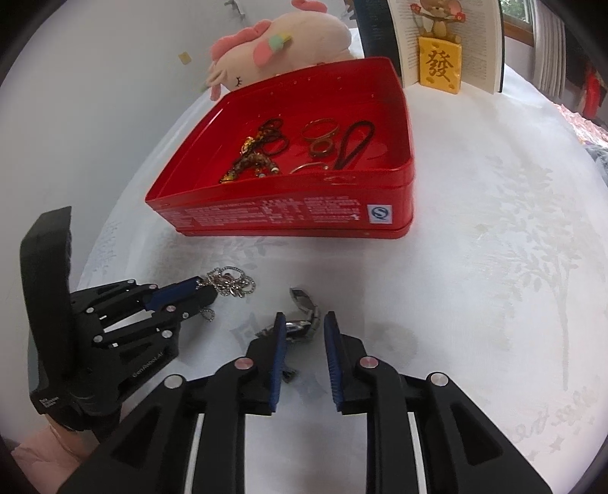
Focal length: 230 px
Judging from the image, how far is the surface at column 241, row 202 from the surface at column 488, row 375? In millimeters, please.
about 209 mm

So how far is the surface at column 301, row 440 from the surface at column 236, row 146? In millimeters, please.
about 353 mm

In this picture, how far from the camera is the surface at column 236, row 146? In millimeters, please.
about 306 mm

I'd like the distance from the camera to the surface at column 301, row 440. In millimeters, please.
about 120 mm

